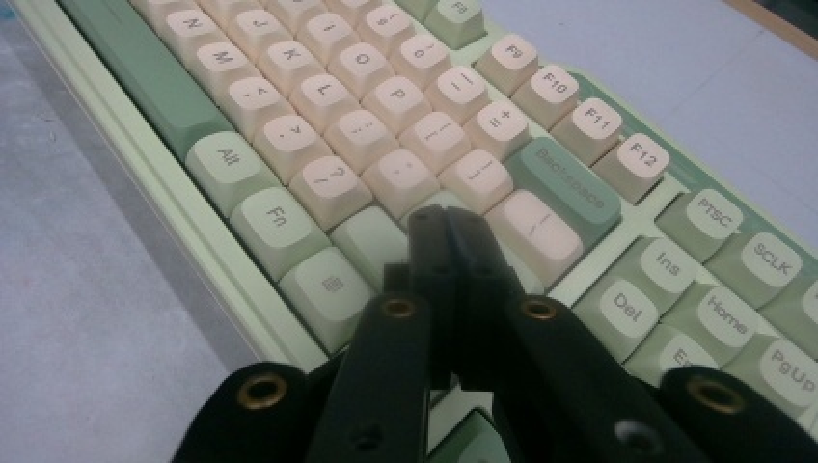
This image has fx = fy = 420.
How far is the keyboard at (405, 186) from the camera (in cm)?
13.3
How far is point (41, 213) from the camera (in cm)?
12.5
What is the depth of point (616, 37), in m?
0.24
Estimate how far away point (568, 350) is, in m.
0.06
